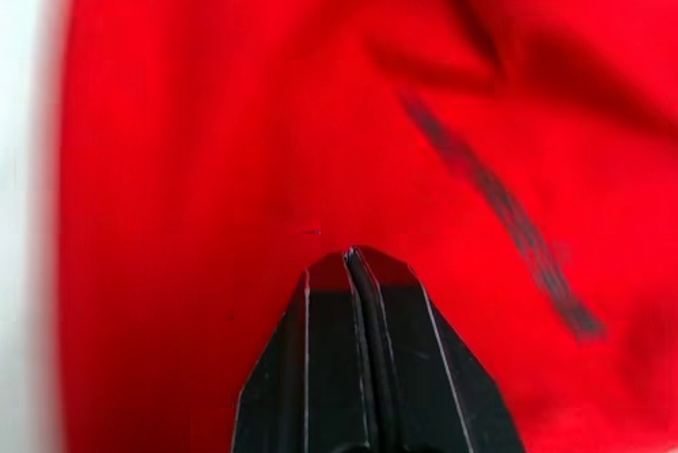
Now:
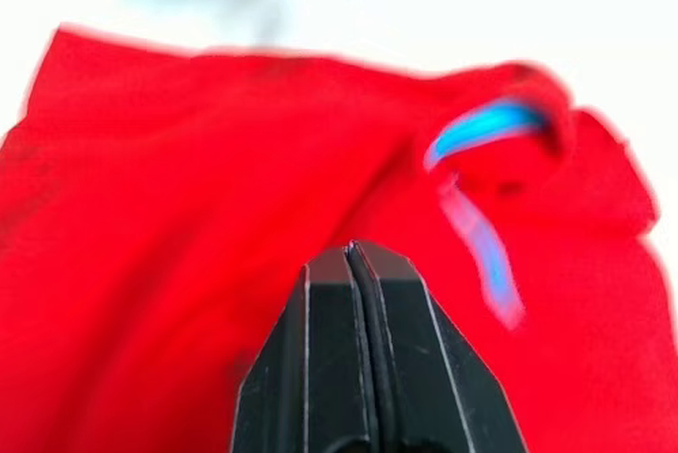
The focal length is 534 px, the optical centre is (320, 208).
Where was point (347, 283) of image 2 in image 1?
on the gripper
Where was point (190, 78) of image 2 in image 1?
out of view
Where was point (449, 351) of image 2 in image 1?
on the gripper
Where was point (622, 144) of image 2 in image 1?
out of view
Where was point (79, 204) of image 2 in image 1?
out of view
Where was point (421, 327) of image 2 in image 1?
on the gripper
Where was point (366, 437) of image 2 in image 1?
on the gripper
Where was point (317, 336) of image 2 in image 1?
on the gripper
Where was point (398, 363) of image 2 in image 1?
on the gripper
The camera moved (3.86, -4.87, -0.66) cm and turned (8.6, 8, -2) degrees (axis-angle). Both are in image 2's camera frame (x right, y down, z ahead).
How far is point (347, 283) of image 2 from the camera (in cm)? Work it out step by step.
Match in image 1: it moves with the camera, so can't triangulate
Depth ≈ 7.5 cm
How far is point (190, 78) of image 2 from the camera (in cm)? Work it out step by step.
Match in image 1: out of view, so can't triangulate
Depth ≈ 18.9 cm
